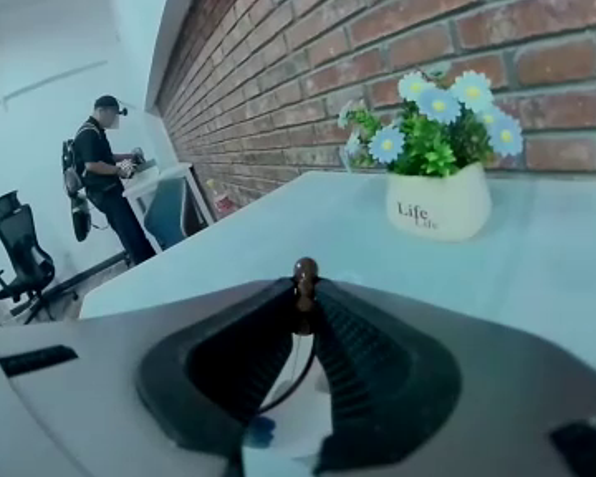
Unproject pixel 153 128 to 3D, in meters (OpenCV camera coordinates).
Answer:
(-1.632, -1.127, 2.351)

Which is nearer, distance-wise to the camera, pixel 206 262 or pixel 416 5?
pixel 416 5

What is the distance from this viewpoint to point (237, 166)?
3.621 feet

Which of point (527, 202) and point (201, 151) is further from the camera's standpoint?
point (201, 151)

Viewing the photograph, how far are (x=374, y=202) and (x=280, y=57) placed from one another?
0.425 m

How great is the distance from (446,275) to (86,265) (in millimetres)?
3411

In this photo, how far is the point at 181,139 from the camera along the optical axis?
189.0cm

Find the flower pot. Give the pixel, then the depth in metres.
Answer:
(439, 197), 0.231 metres

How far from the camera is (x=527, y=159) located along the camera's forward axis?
0.840 ft

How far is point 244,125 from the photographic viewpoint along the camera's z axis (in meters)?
0.835

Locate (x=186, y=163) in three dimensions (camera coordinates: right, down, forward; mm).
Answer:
(-1053, -657, 2143)

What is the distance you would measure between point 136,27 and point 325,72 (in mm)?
1454

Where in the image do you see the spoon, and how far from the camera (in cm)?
[303,274], 11.7 cm

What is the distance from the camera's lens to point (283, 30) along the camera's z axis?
435 millimetres

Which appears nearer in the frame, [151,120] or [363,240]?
[363,240]

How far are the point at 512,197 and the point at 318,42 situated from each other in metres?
0.439

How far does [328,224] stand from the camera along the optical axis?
397mm

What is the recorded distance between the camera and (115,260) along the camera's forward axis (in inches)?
101.72

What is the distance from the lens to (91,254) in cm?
245.6
